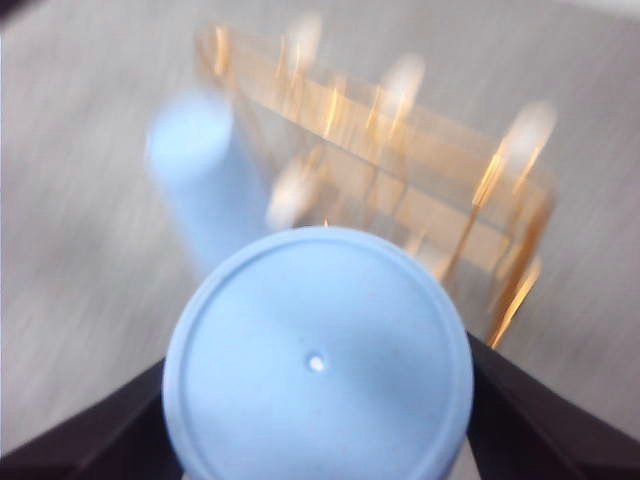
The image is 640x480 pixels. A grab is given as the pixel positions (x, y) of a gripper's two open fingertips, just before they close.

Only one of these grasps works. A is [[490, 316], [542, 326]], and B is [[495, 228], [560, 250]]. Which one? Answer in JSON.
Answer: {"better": "B", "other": "misses"}

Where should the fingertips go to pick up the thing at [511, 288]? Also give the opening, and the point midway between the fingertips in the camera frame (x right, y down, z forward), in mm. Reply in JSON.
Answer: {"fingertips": [[500, 230], [554, 248]], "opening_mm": 28, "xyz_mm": [107, 0, 244]}

